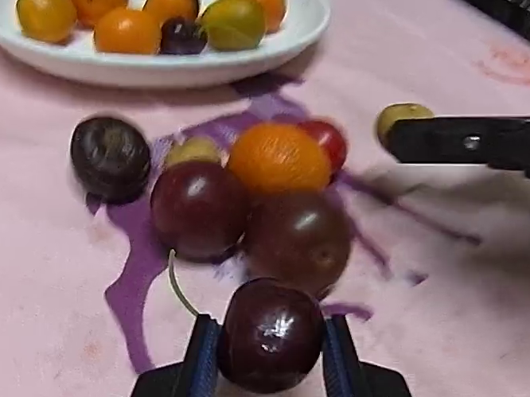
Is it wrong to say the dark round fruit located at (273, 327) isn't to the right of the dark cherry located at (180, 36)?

yes

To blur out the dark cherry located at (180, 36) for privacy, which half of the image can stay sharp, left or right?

right

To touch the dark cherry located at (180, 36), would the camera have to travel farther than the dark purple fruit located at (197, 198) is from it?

yes

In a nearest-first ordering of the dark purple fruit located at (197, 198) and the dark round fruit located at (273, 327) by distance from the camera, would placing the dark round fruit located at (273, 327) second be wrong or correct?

wrong

